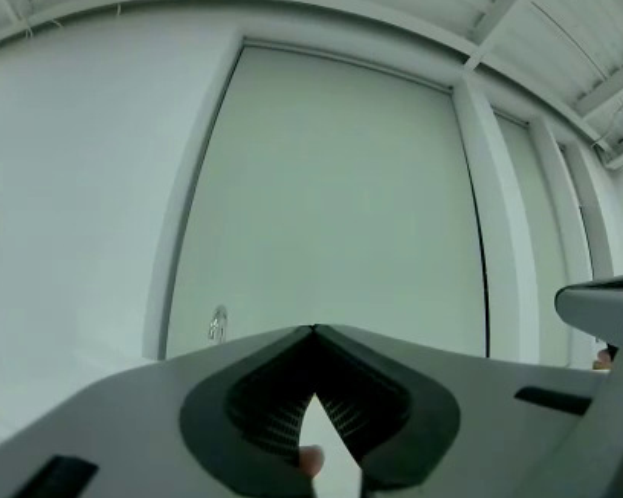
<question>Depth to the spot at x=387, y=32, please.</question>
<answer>It's about 105.7 cm away.</answer>
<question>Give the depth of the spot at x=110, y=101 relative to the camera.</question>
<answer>About 70.2 cm from the camera.</answer>
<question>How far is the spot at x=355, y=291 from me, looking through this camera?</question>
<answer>Close to 92.4 cm.</answer>
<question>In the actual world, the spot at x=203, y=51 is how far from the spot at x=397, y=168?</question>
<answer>That's roughly 115.8 cm.</answer>
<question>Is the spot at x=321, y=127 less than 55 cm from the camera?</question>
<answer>no</answer>
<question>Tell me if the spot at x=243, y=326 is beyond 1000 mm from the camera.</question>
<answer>no</answer>
